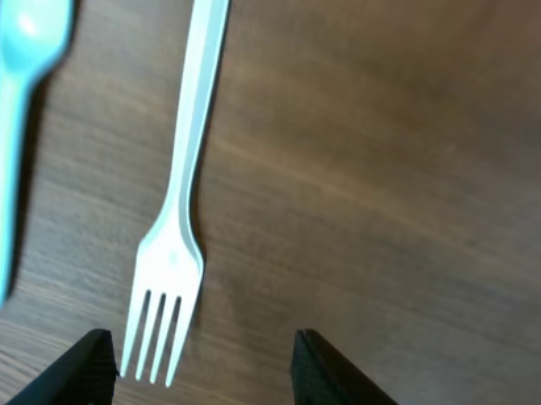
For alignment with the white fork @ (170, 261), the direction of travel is left.
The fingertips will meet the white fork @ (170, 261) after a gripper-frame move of 0.6 inches left, 0.9 inches down and 2.7 inches forward.
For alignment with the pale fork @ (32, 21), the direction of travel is left.
